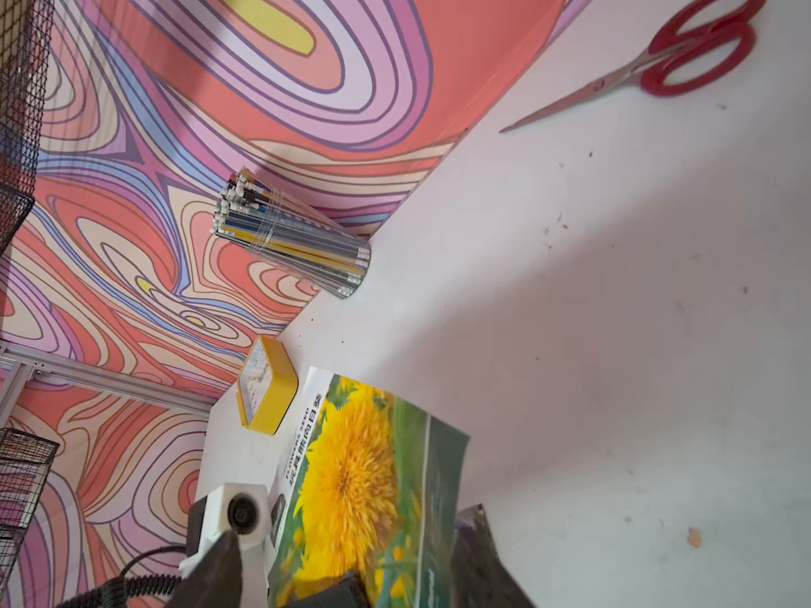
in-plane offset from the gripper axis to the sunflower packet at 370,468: 0.8 centimeters right, 4.0 centimeters down.
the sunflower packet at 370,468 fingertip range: 7.8 centimeters.
